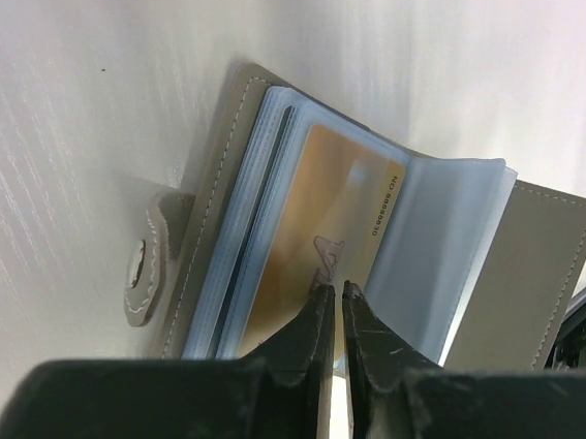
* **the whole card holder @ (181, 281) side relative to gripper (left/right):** Left.
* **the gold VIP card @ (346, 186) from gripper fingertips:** 0.04 m.
